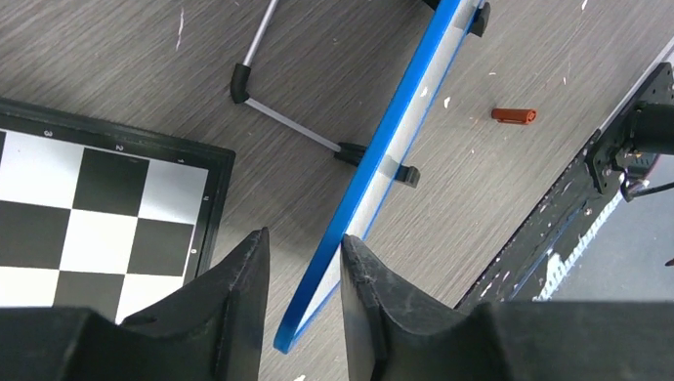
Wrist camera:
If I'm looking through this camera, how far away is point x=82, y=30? 22.6 cm
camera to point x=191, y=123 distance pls 27.0 cm
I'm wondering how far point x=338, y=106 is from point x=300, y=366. 22.2 cm
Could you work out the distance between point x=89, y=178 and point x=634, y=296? 79.9 cm
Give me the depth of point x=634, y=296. 70.4 cm
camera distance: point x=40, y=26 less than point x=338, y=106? Yep
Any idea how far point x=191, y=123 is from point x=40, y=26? 9.6 cm
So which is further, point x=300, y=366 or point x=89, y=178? Point x=300, y=366
